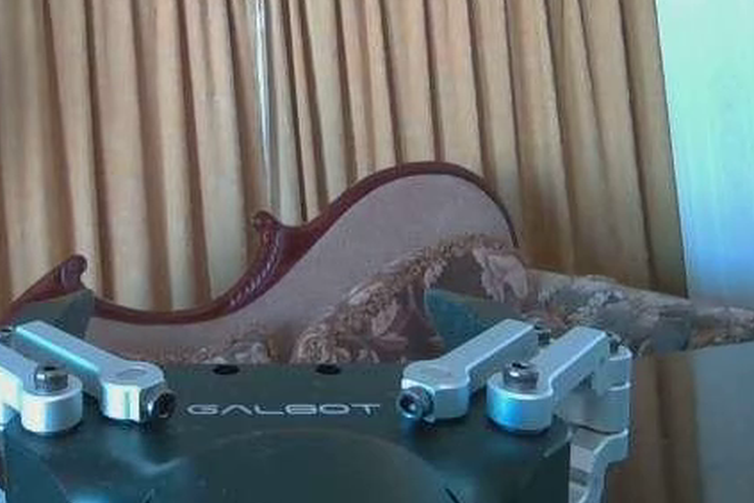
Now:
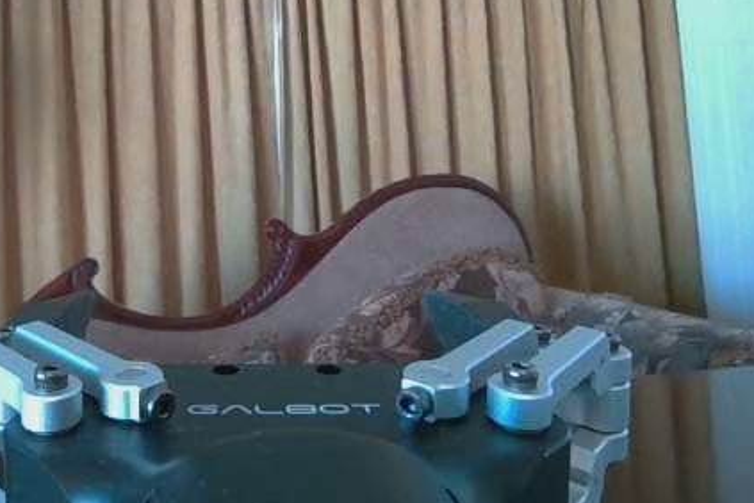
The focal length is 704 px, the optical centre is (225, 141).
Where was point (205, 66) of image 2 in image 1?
[189, 59]
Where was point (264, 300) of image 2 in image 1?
[253, 292]
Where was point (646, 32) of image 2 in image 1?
[625, 15]
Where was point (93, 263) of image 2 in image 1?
[81, 259]
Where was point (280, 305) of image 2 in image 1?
[269, 296]
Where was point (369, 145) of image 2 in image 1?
[354, 134]
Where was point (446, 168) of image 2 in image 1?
[431, 154]
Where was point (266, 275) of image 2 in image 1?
[254, 267]
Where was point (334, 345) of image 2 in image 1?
[323, 334]
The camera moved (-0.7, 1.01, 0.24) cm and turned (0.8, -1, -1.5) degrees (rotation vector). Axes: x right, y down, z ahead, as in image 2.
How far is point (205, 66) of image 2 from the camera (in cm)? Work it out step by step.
In image 1: (189, 59)
Lens distortion: small
Corrected for the turn = (189, 59) rotated by (-0.8, 1, 1.5) degrees = (203, 68)
Parallax in x = 203 - 205 = -2 px, too small to triangulate
Depth by eye ≈ 263.3 cm
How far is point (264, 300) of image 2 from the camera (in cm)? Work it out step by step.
In image 1: (253, 292)
Lens distortion: small
Corrected for the turn = (253, 292) rotated by (-0.8, 1, 1.5) degrees = (261, 303)
Parallax in x = 261 - 264 = -3 px, too small to triangulate
Depth by eye ≈ 205.6 cm
